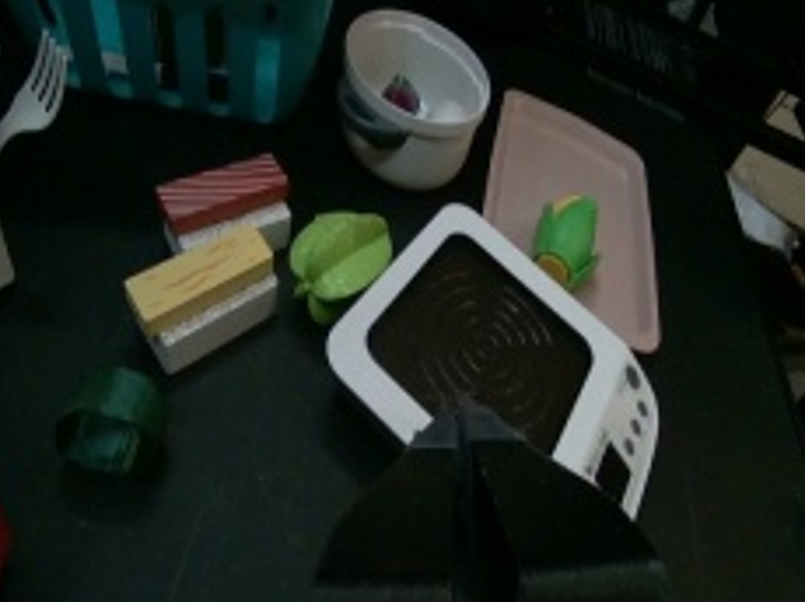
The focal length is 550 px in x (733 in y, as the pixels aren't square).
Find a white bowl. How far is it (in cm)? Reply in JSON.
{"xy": [425, 148], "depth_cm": 41.5}
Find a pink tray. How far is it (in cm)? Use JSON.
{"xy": [544, 155], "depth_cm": 52.9}
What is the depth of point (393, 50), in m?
0.472
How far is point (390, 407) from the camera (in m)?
0.287
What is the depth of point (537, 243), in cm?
42.1
